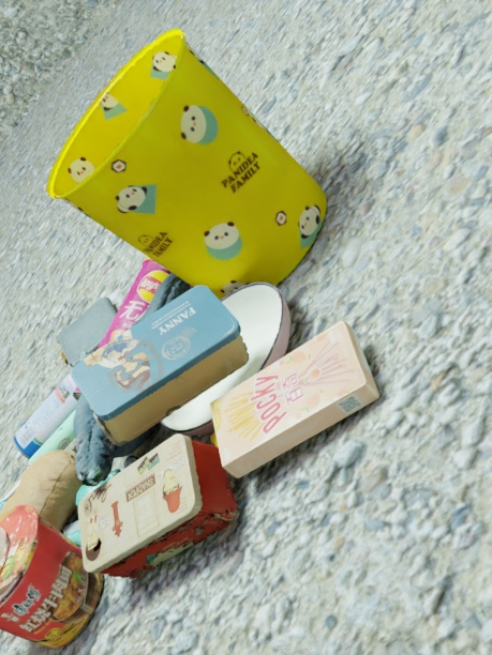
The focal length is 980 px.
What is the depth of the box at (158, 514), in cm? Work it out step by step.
Endpoints: (83, 556), (228, 474)
True size ~ 16.5 cm
Size in pixels = sqrt((228 - 83)**2 + (556 - 474)**2) = 167 px
Depth = focal length * true size / size in pixels = 980 * 16.5 / 167 = 96.8 cm
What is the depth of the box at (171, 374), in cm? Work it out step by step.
Endpoints: (90, 409), (231, 313)
True size ~ 17.2 cm
Size in pixels = sqrt((231 - 90)**2 + (409 - 313)**2) = 171 px
Depth = focal length * true size / size in pixels = 980 * 17.2 / 171 = 98.6 cm
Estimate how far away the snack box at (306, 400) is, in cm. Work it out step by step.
Endpoints: (216, 442), (365, 357)
True size ~ 15.9 cm
Size in pixels = sqrt((365 - 216)**2 + (442 - 357)**2) = 172 px
Depth = focal length * true size / size in pixels = 980 * 15.9 / 172 = 90.6 cm
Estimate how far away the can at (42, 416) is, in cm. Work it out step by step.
Endpoints: (75, 385), (19, 450)
True size ~ 11.9 cm
Size in pixels = sqrt((75 - 19)**2 + (450 - 385)**2) = 86 px
Depth = focal length * true size / size in pixels = 980 * 11.9 / 86 = 135.6 cm
